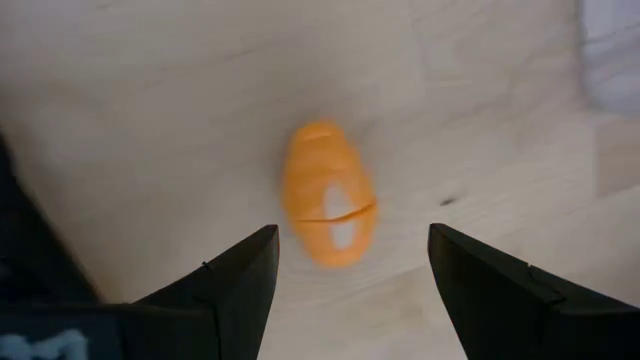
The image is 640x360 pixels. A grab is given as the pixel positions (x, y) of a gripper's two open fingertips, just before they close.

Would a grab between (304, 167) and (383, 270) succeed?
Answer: No

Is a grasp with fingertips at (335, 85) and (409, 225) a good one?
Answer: No

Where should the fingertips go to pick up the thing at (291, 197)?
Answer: [[265, 221], [378, 160]]

